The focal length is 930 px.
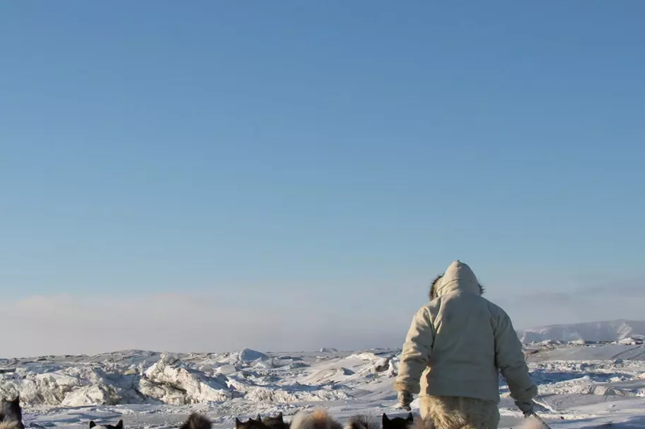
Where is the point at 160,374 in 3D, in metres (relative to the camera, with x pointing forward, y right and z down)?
(27.30, -4.85, 4.81)

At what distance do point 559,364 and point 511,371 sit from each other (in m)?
23.5

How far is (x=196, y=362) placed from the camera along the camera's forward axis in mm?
36469

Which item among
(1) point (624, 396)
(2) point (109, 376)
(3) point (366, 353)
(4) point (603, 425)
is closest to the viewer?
(4) point (603, 425)

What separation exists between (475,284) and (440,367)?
0.78m

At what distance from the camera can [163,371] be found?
2733cm

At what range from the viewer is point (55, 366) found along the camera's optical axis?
33547 mm

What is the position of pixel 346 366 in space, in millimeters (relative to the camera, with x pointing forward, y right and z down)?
(31803, 815, 5226)

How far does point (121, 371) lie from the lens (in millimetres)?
31353

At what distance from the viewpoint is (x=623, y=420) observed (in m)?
15.6

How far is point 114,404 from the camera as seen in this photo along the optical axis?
86.7 feet

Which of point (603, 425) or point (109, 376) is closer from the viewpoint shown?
point (603, 425)

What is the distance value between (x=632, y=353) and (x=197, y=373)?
18319mm

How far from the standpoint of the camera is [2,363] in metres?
42.8

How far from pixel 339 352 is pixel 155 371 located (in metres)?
19.7

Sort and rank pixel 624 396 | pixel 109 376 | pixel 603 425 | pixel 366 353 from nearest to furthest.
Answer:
1. pixel 603 425
2. pixel 624 396
3. pixel 109 376
4. pixel 366 353

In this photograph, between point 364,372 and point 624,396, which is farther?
point 364,372

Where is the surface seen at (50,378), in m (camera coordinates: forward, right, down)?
(27.55, -8.33, 5.03)

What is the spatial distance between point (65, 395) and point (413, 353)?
21882 millimetres

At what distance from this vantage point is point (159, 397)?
87.8ft

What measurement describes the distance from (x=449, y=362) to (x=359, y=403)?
44.5 ft

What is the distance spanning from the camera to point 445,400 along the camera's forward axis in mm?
7659

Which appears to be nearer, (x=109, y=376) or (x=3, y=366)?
(x=109, y=376)
